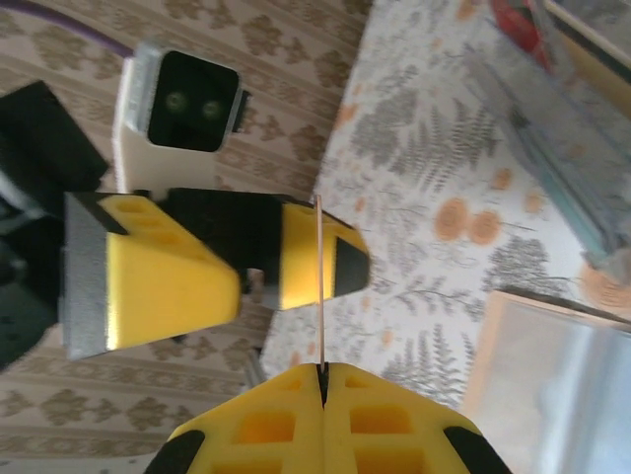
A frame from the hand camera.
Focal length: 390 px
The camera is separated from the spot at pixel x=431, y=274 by 0.35 m.
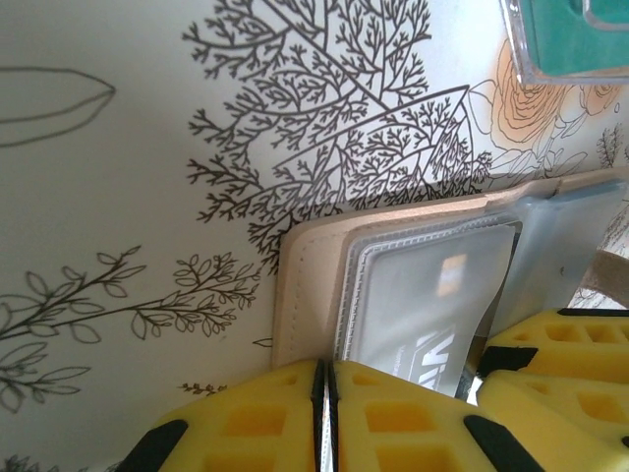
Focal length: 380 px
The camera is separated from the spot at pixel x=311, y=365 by 0.08 m.
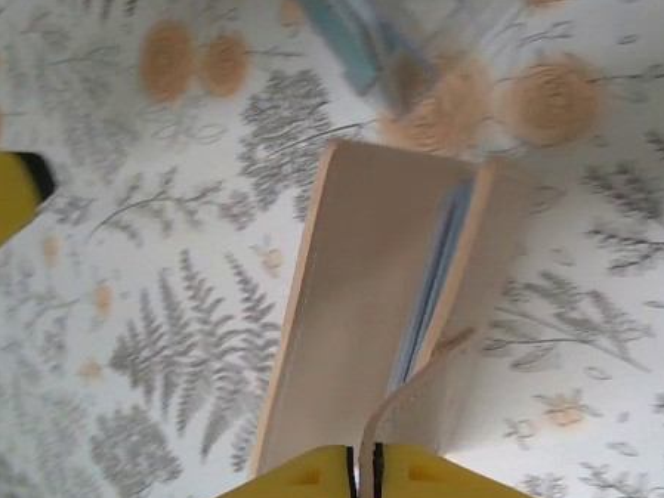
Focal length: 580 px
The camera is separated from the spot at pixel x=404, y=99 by 0.20 m.
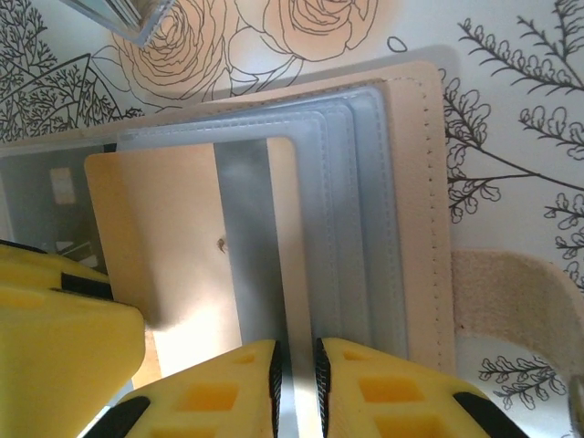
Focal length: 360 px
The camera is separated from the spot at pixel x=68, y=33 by 0.10 m.
